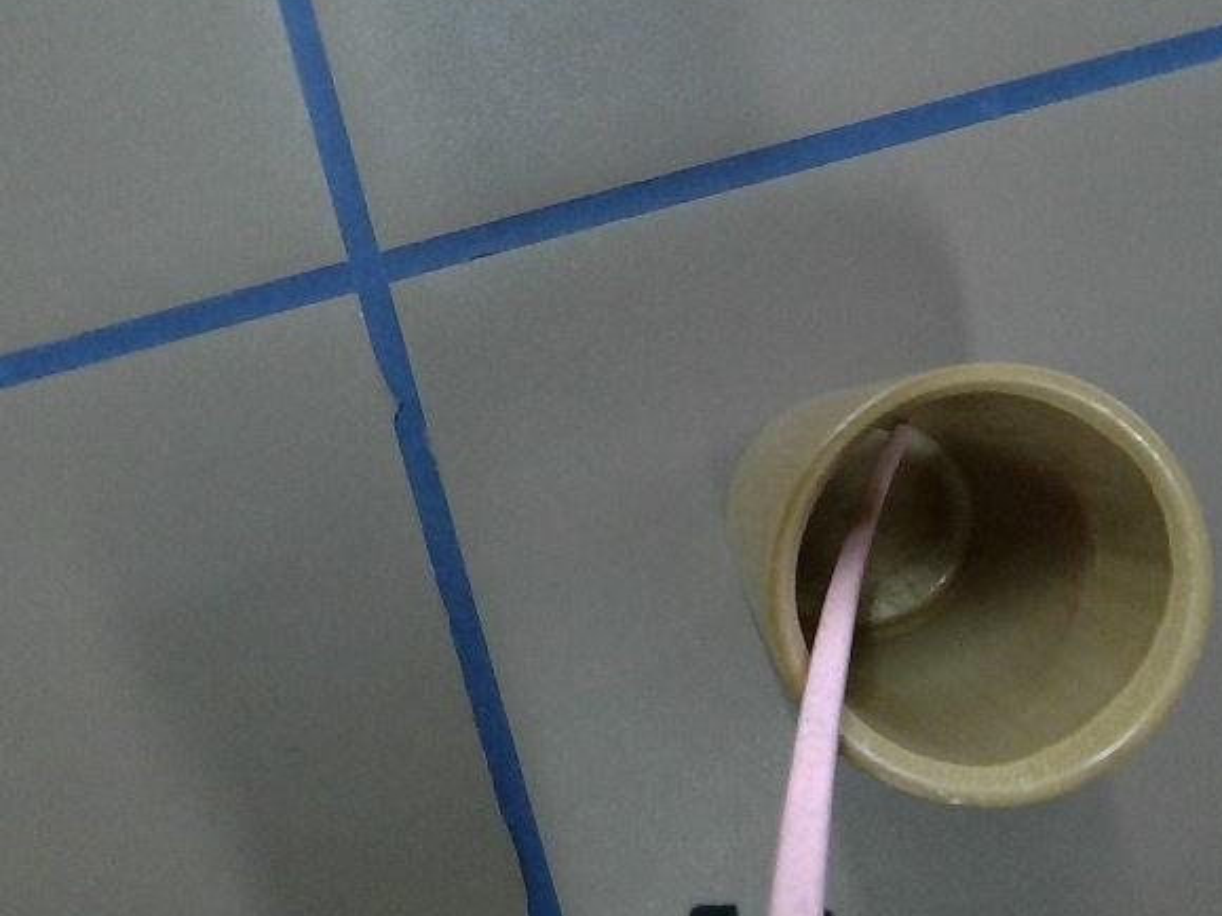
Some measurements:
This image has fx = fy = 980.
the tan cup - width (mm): 85
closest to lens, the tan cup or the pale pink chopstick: pale pink chopstick
